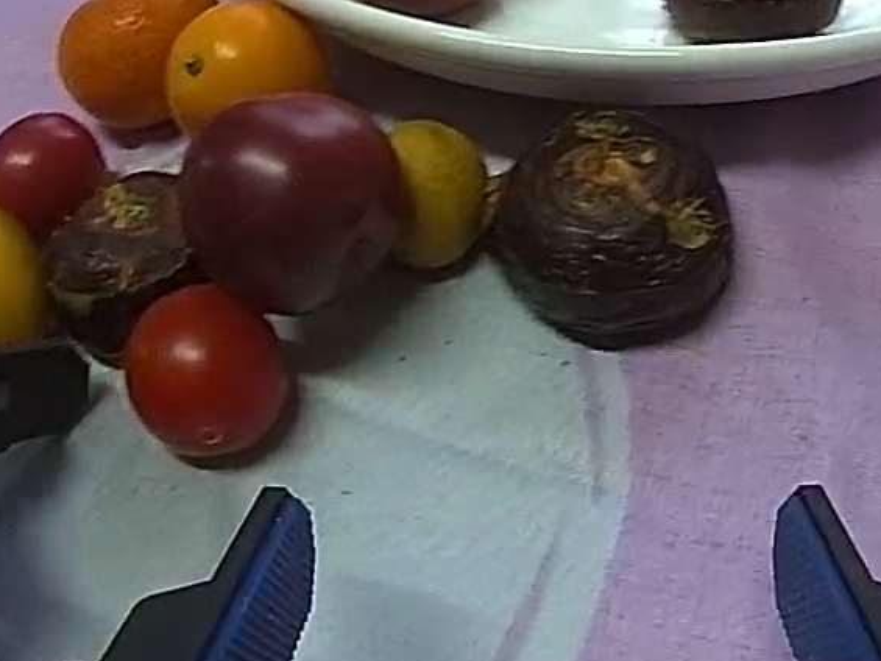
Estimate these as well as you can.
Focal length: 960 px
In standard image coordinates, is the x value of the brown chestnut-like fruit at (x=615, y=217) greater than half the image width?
yes
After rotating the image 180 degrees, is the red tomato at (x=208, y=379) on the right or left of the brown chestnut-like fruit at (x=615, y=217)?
right
